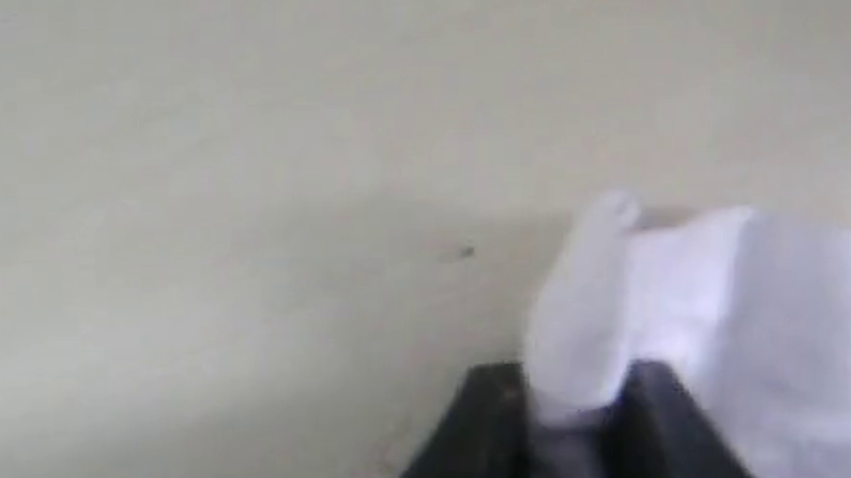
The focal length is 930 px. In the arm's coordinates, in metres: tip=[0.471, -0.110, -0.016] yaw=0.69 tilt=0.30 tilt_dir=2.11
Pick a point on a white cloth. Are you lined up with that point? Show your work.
White cloth: pixel (594, 322)
Where the gripper would land: (574, 433)
Gap right in the picture ≈ 0.004 m
Gap up in the picture ≈ 0.012 m
Picture right, in the arm's axes = (cos(yaw), sin(yaw)) = (cos(0.69), sin(0.69)) = (0.771, 0.637)
Picture up, in the arm's axes = (-sin(yaw), cos(yaw)) = (-0.637, 0.771)
Move = gap right × picture right + gap up × picture up = 0.004 × (0.771, 0.637) + 0.012 × (-0.637, 0.771) = (-0.005, 0.012) m
Target = tip + move = (0.471, -0.110) + (-0.005, 0.012) = (0.466, -0.098) m
Distance to move = √((-0.005)² + 0.012²) = 0.013 m
Lined up (within 0.02 m)? 0.013 < 0.02, so yes
